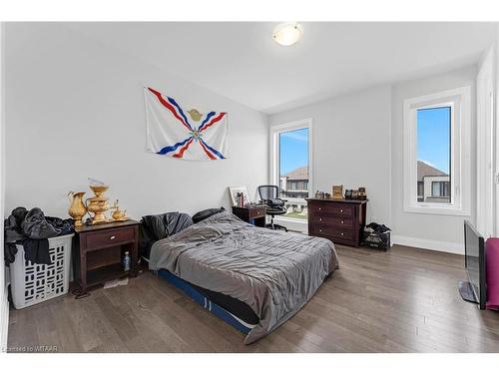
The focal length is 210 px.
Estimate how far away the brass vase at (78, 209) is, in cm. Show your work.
Opposite edges: (77, 191), (77, 227)
True span ≈ 36.3 cm
Span in the image = 227 - 191 = 36 px
Distance from the camera = focal length * true span / span in the image = 210 * 36.3 / 36 = 211.7 cm
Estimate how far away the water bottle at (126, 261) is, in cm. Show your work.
Opposite edges: (126, 251), (126, 271)
True span ≈ 24.2 cm
Span in the image = 271 - 251 = 20 px
Distance from the camera = focal length * true span / span in the image = 210 * 24.2 / 20 = 254.1 cm
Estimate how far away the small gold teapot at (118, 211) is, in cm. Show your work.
Opposite edges: (117, 199), (117, 221)
True span ≈ 25.3 cm
Span in the image = 221 - 199 = 22 px
Distance from the camera = focal length * true span / span in the image = 210 * 25.3 / 22 = 241.5 cm
